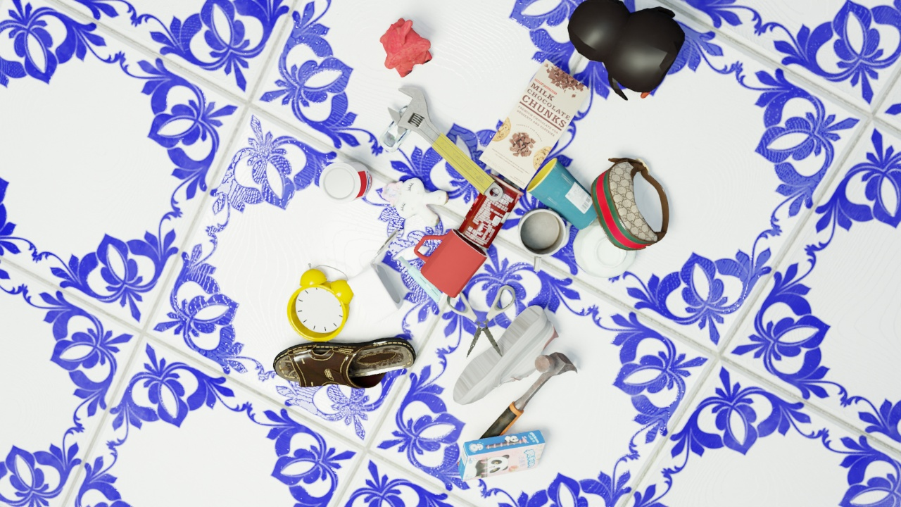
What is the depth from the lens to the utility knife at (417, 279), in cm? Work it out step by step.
Edge pixels: (398, 256), (440, 300)
Real size across the line of sight ≈ 11.1 cm
Apparent size = √((440 - 398)² + (300 - 256)²) = 61 px
Focal length ≈ 650 px
Distance = focal length × real size / apparent size = 650 × 11.1 / 61 = 118.3 cm
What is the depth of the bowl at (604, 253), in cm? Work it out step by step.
Edge pixels: (577, 233), (624, 271)
Real size across the line of sight ≈ 11.1 cm
Apparent size = √((624 - 577)² + (271 - 233)²) = 60 px
Distance = focal length × real size / apparent size = 650 × 11.1 / 60 = 120.2 cm
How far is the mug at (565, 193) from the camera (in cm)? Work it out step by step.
Edge pixels: (538, 171), (590, 223)
Real size across the line of sight ≈ 13.2 cm
Apparent size = √((590 - 538)² + (223 - 171)²) = 74 px
Distance = focal length × real size / apparent size = 650 × 13.2 / 74 = 115.9 cm
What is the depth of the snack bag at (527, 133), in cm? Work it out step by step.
Edge pixels: (568, 74), (501, 175)
Real size across the line of sight ≈ 21.4 cm
Apparent size = √((568 - 501)² + (175 - 74)²) = 121 px
Distance = focal length × real size / apparent size = 650 × 21.4 / 121 = 115.0 cm
